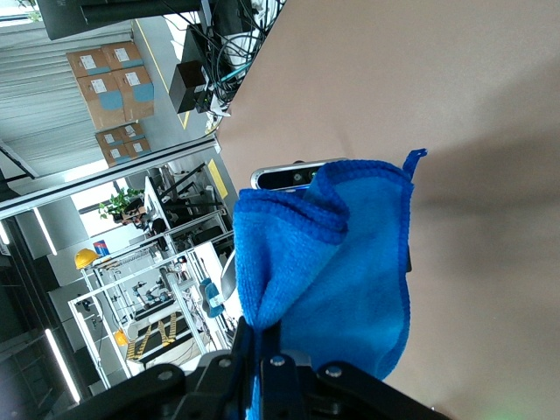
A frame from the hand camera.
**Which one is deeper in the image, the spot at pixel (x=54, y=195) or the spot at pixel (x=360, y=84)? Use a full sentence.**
Of the spot at pixel (x=360, y=84) and the spot at pixel (x=54, y=195), the camera is farther from the spot at pixel (x=54, y=195).

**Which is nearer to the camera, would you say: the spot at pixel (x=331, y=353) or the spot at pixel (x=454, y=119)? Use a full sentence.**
Measured from the camera, the closer of the spot at pixel (x=331, y=353) and the spot at pixel (x=454, y=119) is the spot at pixel (x=331, y=353).

